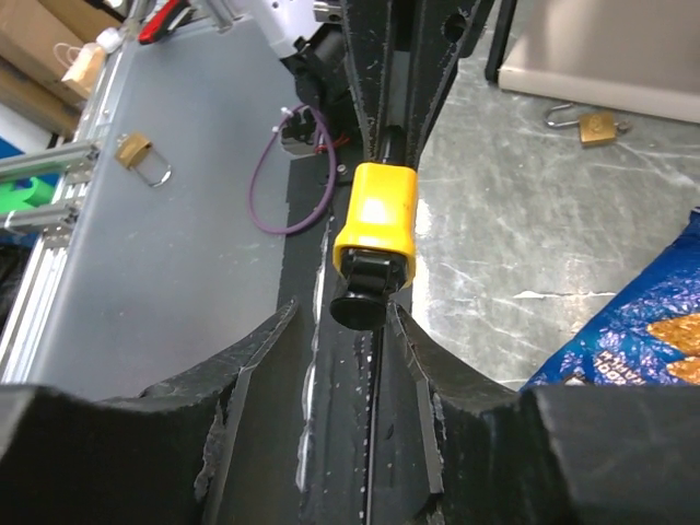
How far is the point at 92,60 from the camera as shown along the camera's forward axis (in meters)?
1.937

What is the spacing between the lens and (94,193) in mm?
692

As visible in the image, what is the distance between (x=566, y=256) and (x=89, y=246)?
2.145ft

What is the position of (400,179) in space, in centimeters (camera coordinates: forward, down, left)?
(15.3, -2.8, -1.5)

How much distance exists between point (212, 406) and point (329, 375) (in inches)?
15.60

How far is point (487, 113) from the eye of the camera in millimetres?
509

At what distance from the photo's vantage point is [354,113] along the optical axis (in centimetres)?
52.4

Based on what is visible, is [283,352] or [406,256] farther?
[406,256]

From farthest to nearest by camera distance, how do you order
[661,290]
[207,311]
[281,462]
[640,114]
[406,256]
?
1. [207,311]
2. [640,114]
3. [661,290]
4. [406,256]
5. [281,462]

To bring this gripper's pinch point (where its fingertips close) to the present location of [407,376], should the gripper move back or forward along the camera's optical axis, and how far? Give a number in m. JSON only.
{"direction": "back", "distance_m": 0.063}

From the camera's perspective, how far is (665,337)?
339mm

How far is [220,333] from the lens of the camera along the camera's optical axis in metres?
0.512

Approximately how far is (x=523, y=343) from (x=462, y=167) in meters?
0.209

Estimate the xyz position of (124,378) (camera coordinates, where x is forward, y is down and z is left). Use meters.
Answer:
(0.533, 0.149, 0.292)

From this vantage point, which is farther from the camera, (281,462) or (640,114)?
(640,114)

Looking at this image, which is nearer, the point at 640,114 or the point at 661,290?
the point at 661,290

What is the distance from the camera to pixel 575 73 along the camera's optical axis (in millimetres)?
460

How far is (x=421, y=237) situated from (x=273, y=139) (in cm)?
26.6

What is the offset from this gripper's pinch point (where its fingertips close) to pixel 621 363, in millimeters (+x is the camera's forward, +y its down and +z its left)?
(194, 65, -218)

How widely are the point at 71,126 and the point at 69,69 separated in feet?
0.926

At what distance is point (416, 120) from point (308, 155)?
415mm

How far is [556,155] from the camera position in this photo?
0.461 metres

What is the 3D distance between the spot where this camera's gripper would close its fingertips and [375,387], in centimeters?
30.8

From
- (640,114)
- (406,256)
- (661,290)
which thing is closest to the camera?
(406,256)

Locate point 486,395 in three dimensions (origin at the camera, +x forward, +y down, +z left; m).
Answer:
(0.073, 0.023, -0.022)

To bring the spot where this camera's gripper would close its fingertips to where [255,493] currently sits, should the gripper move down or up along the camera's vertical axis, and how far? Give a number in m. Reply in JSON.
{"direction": "down", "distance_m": 0.028}

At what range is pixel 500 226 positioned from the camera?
0.452 metres
